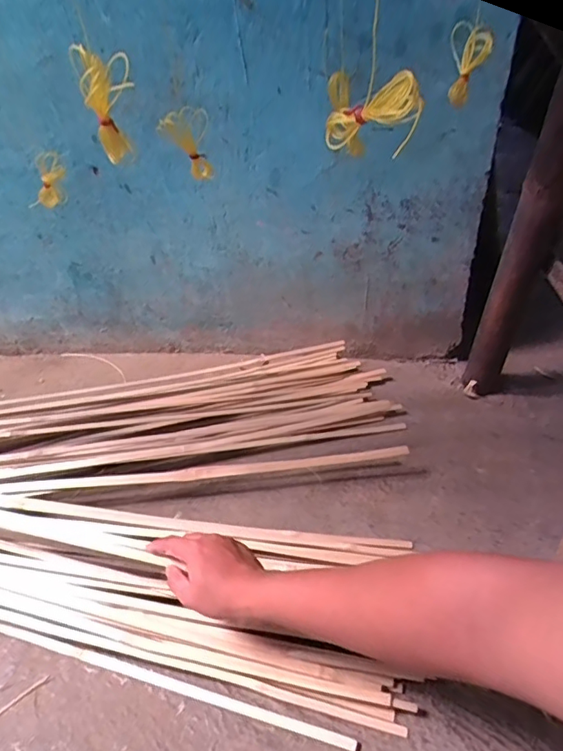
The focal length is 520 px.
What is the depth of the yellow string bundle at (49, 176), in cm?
63.2
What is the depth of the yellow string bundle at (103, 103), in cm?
38.3
